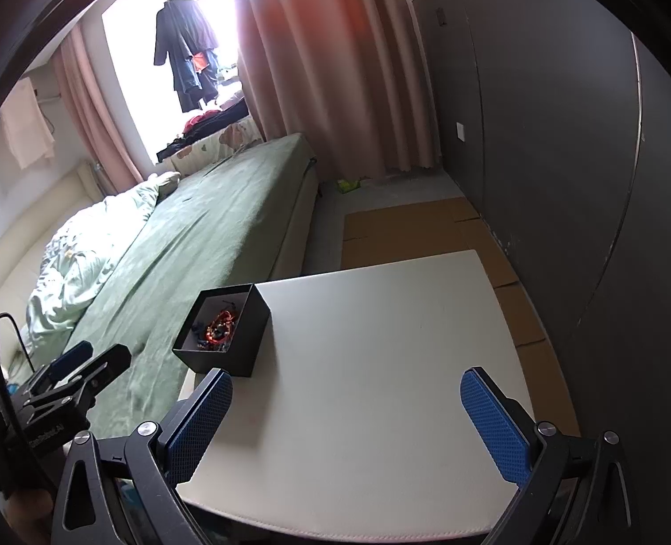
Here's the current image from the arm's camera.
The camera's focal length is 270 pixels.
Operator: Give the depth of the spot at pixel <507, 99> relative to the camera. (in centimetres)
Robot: 58.7 centimetres
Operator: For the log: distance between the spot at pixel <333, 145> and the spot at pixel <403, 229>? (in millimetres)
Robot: 704 millimetres
